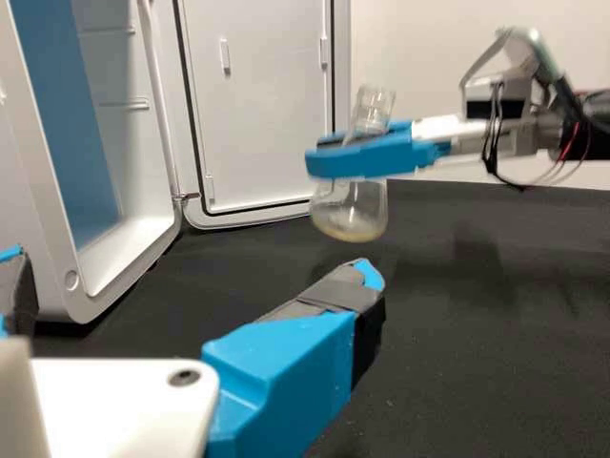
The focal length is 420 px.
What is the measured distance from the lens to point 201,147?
0.585m

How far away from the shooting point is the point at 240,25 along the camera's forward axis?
55.4cm

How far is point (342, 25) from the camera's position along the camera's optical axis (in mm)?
595

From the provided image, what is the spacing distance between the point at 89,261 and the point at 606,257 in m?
0.607

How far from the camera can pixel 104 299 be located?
1.403ft

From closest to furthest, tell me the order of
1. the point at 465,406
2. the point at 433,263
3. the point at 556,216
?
the point at 465,406 → the point at 433,263 → the point at 556,216

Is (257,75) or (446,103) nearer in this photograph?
(257,75)

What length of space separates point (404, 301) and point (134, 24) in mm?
445

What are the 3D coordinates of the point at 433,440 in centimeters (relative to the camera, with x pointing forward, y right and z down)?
(28.6, 8.6, 13.9)

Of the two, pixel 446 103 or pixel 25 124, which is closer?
pixel 25 124

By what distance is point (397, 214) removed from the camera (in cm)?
67.4

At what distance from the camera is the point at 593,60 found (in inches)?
26.57

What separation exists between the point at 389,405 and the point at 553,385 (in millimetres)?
129

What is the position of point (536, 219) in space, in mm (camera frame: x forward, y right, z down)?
(631, 342, -16)

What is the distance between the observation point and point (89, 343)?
0.395 m

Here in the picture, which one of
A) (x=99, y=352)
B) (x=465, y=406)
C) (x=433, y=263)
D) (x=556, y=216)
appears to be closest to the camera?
(x=465, y=406)

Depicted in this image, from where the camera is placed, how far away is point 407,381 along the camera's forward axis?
0.337 m

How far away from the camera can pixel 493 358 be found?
0.358 meters

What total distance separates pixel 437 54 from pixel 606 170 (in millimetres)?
343

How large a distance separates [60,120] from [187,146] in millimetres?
147

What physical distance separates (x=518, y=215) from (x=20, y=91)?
0.636 meters

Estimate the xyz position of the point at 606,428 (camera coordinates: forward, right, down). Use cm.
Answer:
(29.1, 20.5, 13.4)

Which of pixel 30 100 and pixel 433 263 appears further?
pixel 433 263
